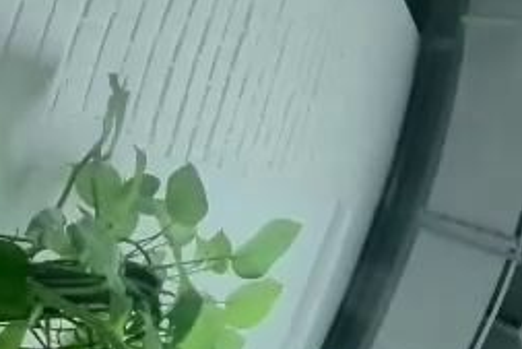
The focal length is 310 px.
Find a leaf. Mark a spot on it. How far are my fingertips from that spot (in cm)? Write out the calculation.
Where the fingertips would meet: pixel (241, 348), depth ≈ 11.0 cm
Leaf: pixel (254, 261), depth ≈ 59.2 cm
Forward = object depth - fingertip depth = 59.2 - 11.0 = 48.2 cm
Right of the fingertips ≈ 5.9 cm
Down from the fingertips ≈ 5.6 cm
Straight-line distance = √(forward² + right² + down²) = √(48.2² + 5.9² + 5.6²) = 48.9 cm
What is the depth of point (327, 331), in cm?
229.8
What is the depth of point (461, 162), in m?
1.54
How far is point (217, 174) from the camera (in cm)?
104.1
